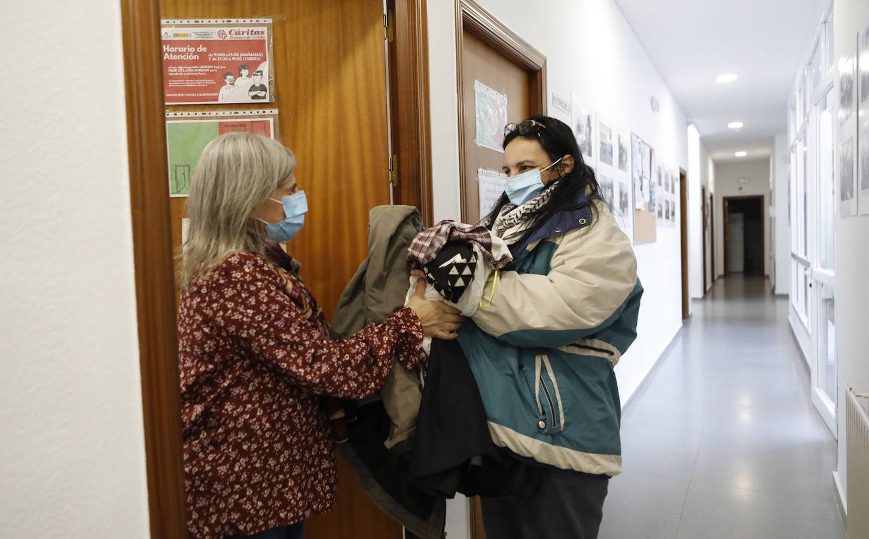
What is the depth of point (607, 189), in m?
4.102
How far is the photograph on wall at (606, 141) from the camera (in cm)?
419.1
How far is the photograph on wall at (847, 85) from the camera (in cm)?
269.7
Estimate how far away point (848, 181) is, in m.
2.705
